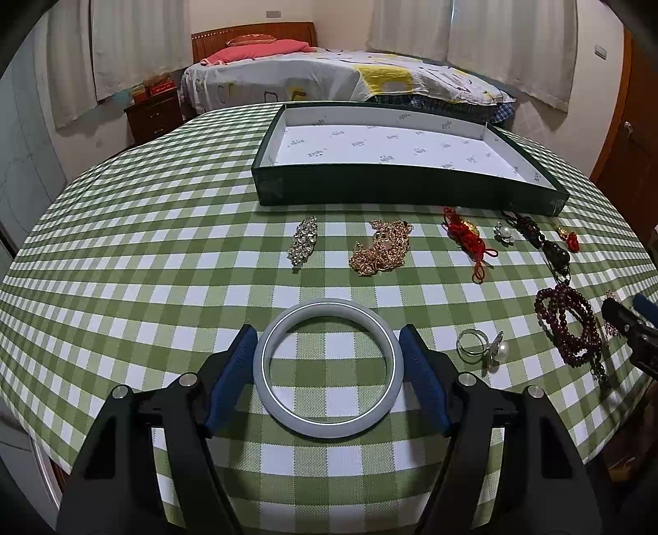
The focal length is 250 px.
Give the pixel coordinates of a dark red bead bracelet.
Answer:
(570, 329)

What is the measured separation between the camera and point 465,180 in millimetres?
177

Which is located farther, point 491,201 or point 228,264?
point 491,201

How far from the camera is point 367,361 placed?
0.116m

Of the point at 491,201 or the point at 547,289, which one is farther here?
the point at 491,201

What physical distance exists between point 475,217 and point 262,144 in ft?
0.650

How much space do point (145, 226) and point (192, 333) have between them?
0.434 feet

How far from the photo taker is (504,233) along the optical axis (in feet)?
0.569

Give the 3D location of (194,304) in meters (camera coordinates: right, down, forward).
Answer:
(-0.081, 0.023, 0.135)

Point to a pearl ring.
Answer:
(483, 348)

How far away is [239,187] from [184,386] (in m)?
0.190

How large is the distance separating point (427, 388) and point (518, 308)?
109 millimetres

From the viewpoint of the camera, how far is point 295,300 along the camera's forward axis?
0.139 m

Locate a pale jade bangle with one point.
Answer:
(328, 367)

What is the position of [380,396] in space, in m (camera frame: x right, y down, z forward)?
(0.023, 0.058, 0.101)

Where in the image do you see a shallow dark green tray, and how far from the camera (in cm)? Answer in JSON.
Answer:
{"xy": [403, 187], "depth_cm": 18.6}

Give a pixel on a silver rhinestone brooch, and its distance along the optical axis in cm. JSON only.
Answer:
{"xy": [303, 242], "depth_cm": 16.6}

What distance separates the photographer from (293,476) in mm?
79

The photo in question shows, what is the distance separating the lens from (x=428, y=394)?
0.074 m

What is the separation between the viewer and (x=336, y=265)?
0.513 ft

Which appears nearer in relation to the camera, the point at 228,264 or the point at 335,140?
the point at 228,264

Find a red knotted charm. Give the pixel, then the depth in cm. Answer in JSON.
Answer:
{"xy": [467, 239], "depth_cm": 16.2}

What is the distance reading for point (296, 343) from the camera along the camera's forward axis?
0.123m
